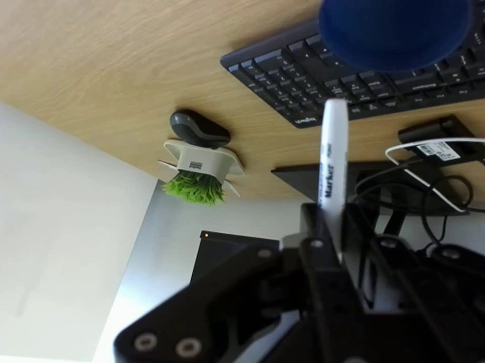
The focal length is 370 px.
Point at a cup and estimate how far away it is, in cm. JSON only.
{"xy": [395, 35], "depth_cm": 22.1}
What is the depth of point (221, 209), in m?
1.08
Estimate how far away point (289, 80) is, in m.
0.38
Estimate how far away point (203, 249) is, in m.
0.76
